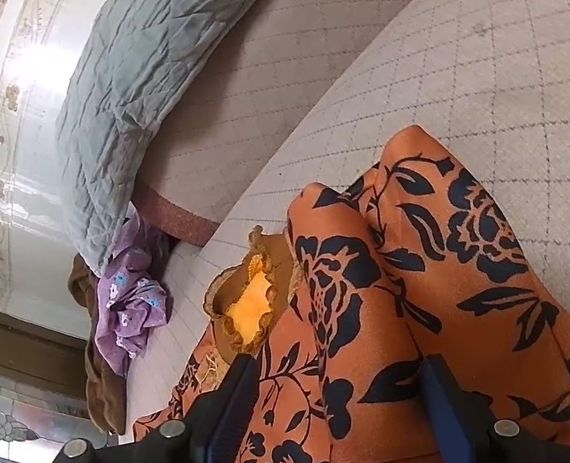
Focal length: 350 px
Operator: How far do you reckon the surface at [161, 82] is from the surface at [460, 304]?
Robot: ~39.3 cm.
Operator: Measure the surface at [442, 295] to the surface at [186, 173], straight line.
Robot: ~44.2 cm.
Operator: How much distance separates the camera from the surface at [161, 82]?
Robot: ~37.8 cm.
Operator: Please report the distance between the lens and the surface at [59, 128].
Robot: ~61.4 cm.
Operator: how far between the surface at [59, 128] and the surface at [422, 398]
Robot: ~79.1 cm.
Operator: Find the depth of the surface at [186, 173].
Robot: ~51.5 cm.
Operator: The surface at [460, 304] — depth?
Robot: ~14.3 cm.
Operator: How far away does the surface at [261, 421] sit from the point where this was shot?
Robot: ~23.2 cm.
